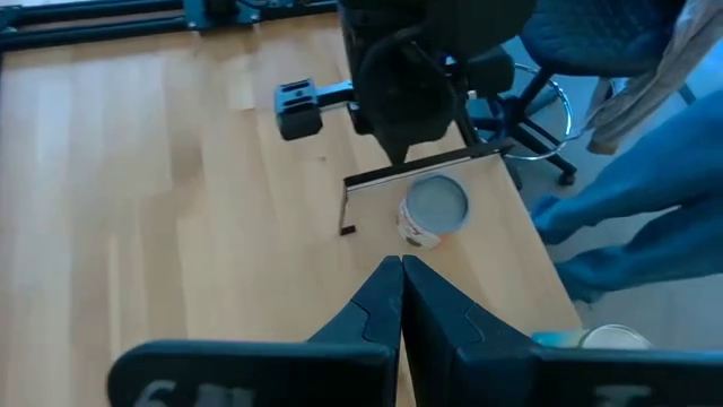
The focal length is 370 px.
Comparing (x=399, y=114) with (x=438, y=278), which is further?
(x=399, y=114)

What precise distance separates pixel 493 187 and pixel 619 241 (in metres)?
1.249

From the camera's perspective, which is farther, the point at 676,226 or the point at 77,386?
the point at 676,226

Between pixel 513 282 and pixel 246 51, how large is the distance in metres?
0.580

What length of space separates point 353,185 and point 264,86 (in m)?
0.350

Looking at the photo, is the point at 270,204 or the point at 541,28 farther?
the point at 541,28

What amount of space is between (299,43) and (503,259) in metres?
0.526

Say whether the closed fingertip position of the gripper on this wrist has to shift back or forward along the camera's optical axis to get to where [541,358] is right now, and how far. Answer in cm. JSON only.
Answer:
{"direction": "back", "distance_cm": 7.4}

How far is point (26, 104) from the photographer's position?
0.573m

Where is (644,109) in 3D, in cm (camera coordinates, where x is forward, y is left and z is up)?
(108.0, -83.7, 29.4)

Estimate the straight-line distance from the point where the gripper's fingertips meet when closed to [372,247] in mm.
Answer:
282

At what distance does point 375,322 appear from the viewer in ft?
0.213

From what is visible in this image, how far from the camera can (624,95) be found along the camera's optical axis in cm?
108.5

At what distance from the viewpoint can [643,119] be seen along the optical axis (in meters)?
1.122

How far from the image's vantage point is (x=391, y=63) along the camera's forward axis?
0.234 metres

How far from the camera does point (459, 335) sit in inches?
2.40

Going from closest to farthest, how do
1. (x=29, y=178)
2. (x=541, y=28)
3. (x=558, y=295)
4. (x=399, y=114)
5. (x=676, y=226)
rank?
(x=399, y=114)
(x=558, y=295)
(x=29, y=178)
(x=676, y=226)
(x=541, y=28)

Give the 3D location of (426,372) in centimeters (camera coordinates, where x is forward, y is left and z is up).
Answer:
(7.8, -1.3, -3.5)

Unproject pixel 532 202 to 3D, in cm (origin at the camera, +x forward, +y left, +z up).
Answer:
(150.6, -69.5, 1.8)

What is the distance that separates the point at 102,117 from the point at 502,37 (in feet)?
2.058

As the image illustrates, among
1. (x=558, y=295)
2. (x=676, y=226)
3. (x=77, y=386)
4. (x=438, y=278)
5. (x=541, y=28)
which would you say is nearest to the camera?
(x=438, y=278)

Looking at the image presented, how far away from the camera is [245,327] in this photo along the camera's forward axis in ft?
1.599

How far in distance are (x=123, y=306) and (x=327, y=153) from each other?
358 mm

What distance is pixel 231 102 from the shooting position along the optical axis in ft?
2.006

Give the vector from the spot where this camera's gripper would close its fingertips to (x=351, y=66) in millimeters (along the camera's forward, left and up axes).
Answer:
(146, 19, 118)

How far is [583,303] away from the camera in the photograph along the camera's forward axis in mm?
1318

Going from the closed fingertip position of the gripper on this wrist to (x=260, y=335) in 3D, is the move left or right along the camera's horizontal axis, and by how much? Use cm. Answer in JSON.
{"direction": "left", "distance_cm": 14.9}
